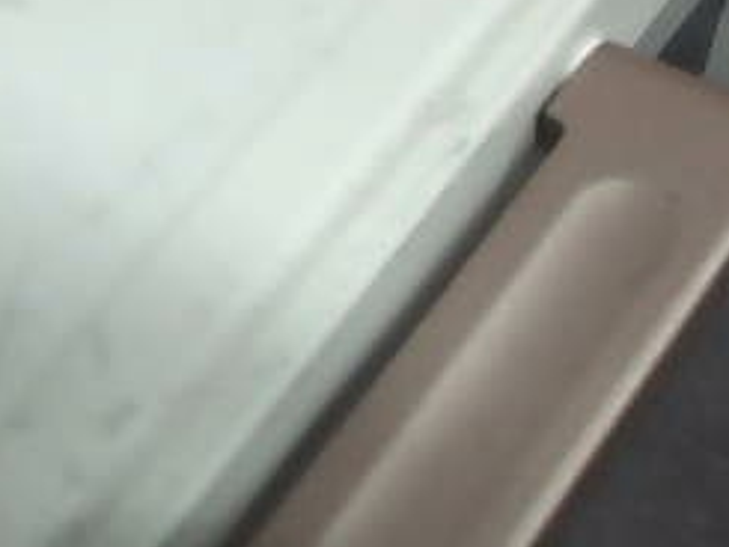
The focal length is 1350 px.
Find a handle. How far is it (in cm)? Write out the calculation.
Pixel: (551, 340)
Opposite edges: (434, 302), (613, 425)
Size in the image = sqrt((613 - 434)**2 + (425 - 302)**2) = 217 px
Actual size ~ 2.2 cm
Depth = focal length * actual size / size in the image = 1350 * 2.2 / 217 = 13.7 cm
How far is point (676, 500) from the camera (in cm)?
32.8
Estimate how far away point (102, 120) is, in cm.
14.4
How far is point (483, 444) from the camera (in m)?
0.13
